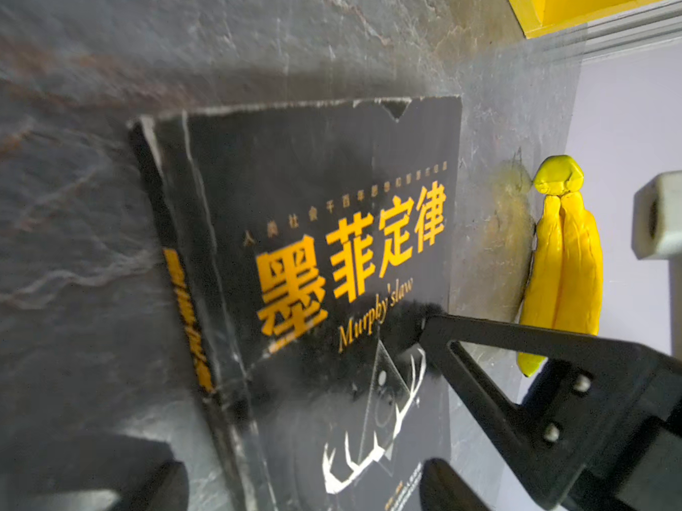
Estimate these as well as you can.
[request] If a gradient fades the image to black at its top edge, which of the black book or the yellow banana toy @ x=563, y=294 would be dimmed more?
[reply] the black book
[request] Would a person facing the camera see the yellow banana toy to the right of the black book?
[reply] no
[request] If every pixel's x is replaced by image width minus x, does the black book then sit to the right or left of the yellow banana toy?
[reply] right
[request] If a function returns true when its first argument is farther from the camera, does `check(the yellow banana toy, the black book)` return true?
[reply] yes
